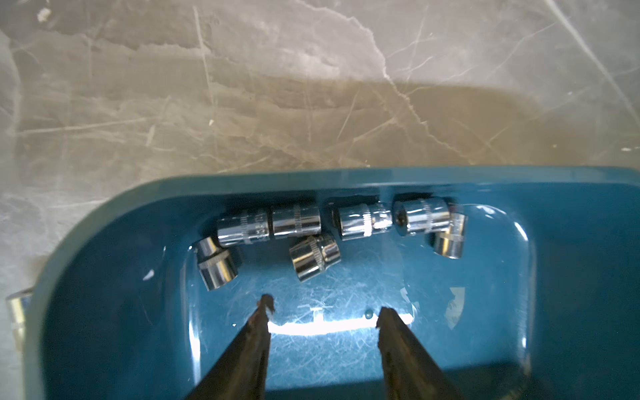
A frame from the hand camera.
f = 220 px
Does reaching the storage box seen at column 571, row 242 mean moving the hand left or right? -> right
Along the approach direction, how far must the gripper still advance to reach the storage box seen at column 571, row 242? I need it in cm. -> 4.0 centimeters
Where is the storage box seen at column 571, row 242 vertically relative to where my hand is pointing, in the wrist camera image? I need it in cm. -> up: 0.7 centimeters
